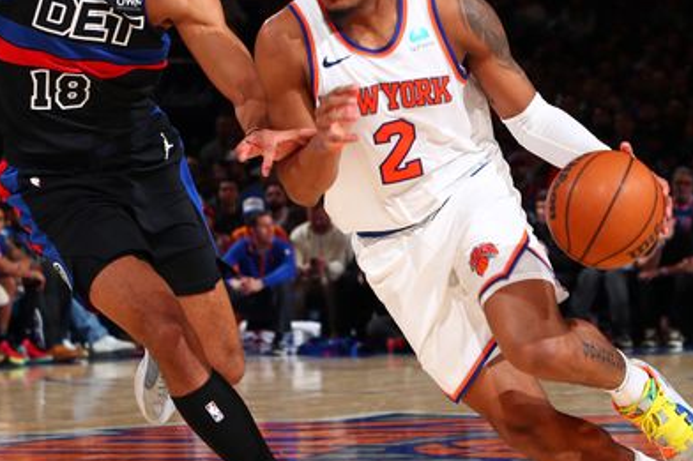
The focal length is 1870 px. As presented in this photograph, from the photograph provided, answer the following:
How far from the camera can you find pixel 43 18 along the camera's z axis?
18.3ft

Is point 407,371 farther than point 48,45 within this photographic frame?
Yes

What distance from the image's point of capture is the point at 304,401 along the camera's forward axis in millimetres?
10893

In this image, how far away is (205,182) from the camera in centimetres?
1730

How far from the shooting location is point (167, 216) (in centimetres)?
575

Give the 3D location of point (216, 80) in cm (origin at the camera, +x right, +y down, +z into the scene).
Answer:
(-37, -43, 535)

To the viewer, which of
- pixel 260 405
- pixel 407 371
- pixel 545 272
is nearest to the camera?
pixel 545 272

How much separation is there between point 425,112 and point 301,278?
1124 cm

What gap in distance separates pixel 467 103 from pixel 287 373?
8356 mm

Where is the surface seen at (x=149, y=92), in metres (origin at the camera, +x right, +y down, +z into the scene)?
(-0.62, -0.44, 5.93)

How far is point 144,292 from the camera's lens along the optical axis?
17.6 feet

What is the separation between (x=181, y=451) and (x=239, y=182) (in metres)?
9.24

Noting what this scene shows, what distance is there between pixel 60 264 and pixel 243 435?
2.72ft

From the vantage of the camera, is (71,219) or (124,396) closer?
(71,219)

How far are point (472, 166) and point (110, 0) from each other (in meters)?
1.21

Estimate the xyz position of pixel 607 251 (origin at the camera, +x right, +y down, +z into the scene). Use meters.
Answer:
(0.72, 0.06, 5.14)

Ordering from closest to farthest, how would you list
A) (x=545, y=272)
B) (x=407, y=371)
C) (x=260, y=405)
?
(x=545, y=272)
(x=260, y=405)
(x=407, y=371)

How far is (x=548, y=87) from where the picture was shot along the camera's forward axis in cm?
1868

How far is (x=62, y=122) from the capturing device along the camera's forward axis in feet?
18.8

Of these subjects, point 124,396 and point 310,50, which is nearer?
point 310,50

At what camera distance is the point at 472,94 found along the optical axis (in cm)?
537

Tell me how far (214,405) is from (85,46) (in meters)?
1.17

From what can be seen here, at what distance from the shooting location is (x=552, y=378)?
5.01 meters
